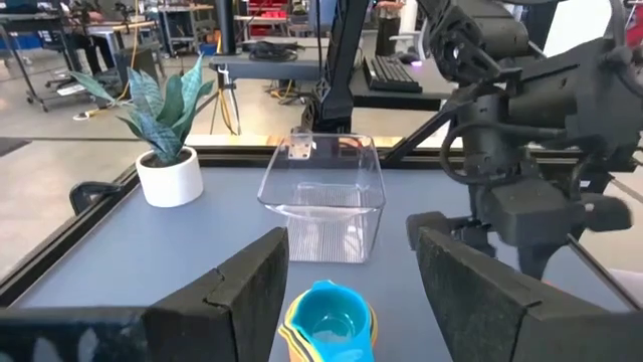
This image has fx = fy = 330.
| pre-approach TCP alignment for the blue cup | 0.3cm left; 18.5cm down. |
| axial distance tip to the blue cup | 16.4cm. |
